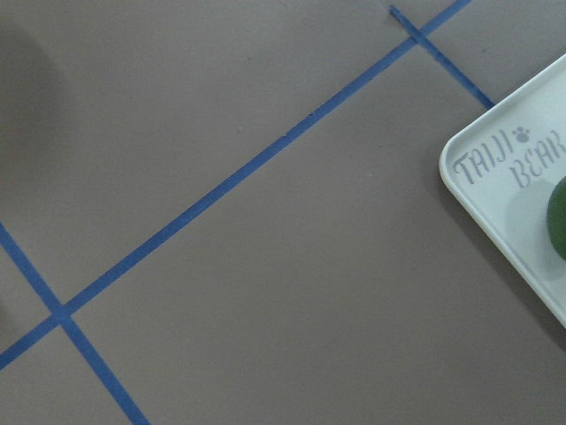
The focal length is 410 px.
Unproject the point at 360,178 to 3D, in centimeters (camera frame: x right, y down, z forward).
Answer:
(6.7, -3.2, 35.9)

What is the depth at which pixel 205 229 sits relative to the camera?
342mm

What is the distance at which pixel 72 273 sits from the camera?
1.076 feet

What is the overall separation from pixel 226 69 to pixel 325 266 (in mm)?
198

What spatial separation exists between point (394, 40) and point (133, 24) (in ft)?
0.805

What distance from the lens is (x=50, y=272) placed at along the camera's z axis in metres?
0.327

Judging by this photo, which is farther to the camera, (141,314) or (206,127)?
(206,127)

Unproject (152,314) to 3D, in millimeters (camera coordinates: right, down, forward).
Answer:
(-103, 79, 325)

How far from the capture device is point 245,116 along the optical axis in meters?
0.366

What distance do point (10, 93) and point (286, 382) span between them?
34.0 cm

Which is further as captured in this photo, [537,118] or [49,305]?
[537,118]

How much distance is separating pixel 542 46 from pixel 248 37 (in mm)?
287

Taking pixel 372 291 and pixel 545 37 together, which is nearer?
pixel 372 291

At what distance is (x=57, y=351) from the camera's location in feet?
1.032

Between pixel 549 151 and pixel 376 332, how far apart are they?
229mm

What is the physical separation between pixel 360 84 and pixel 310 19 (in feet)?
0.265

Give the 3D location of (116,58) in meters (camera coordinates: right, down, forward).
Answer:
(-0.151, -0.141, 0.370)

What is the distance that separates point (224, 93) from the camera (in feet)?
1.212

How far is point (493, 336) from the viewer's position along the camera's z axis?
33.6cm

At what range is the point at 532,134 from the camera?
37.5 centimetres

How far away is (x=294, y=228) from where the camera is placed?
346 mm

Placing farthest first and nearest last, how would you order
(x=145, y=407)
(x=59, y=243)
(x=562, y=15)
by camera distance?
1. (x=562, y=15)
2. (x=59, y=243)
3. (x=145, y=407)

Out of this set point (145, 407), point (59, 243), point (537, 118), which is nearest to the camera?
point (145, 407)
